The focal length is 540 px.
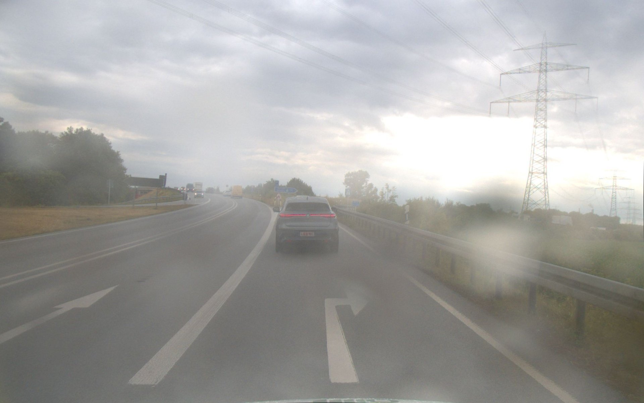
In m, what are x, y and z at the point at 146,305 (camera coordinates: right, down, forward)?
(-2.60, 1.46, 7.75)

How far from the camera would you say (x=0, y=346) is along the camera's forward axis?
5.51m

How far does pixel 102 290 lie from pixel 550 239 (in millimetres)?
10313

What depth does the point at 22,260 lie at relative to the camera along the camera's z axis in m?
12.7

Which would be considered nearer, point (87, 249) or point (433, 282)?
point (433, 282)

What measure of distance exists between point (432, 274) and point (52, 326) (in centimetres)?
702

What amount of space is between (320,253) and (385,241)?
5614mm

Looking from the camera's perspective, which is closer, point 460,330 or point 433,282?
point 460,330

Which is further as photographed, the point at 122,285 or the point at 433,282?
the point at 433,282

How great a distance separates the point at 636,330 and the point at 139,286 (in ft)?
23.8

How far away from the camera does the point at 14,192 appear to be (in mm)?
66023

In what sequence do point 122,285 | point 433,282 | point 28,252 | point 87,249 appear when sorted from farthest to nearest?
point 87,249 > point 28,252 > point 433,282 > point 122,285

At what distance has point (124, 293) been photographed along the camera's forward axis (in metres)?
8.46

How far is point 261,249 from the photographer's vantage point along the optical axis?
51.3 feet

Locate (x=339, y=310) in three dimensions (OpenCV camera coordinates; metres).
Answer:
(0.17, 1.45, 7.39)

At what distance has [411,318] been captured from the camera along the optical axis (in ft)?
22.5

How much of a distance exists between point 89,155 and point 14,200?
464 inches

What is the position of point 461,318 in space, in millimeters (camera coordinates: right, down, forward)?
(1724, 1474, 6986)

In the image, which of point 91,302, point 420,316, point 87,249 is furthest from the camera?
point 87,249

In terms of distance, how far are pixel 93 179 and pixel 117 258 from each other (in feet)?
225

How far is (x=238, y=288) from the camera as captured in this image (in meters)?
9.00

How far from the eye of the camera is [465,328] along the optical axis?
6406mm

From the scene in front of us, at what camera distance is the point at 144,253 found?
14.5m
